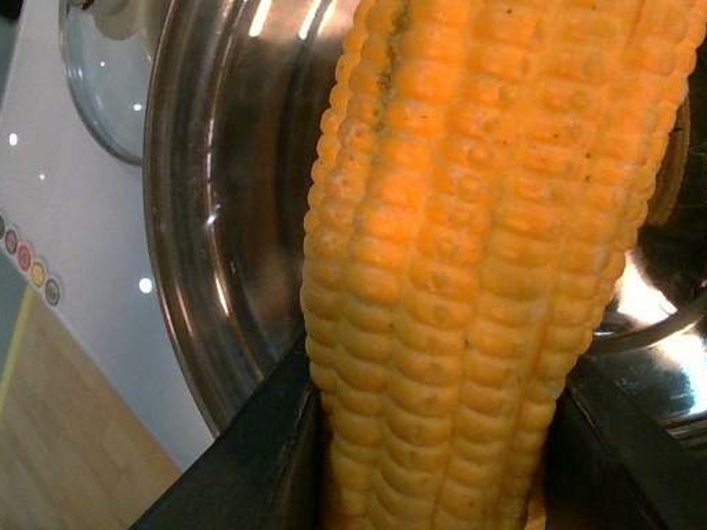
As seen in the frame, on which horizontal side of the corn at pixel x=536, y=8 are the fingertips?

left

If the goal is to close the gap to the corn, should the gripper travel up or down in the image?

up

